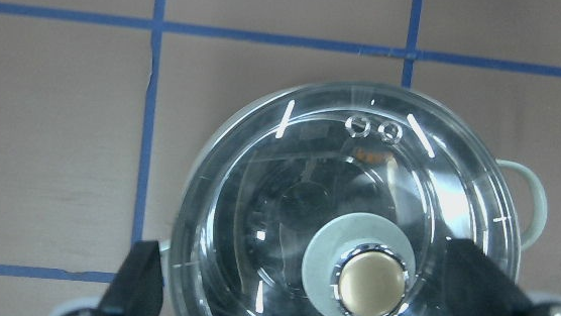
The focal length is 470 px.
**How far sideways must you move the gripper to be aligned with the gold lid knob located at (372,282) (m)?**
I'd say 0.045m to the right.

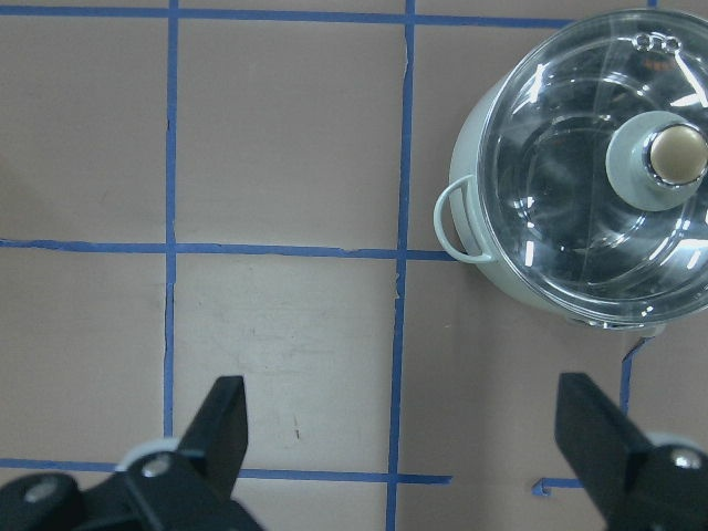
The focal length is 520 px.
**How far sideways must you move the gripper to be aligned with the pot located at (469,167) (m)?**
I'd say 0.067m to the right.

